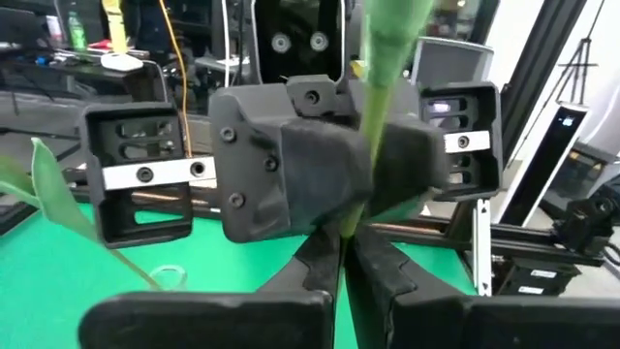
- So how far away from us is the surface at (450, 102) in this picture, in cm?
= 14.4
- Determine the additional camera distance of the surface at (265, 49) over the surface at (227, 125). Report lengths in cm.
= 3.4
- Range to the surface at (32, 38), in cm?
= 176.6
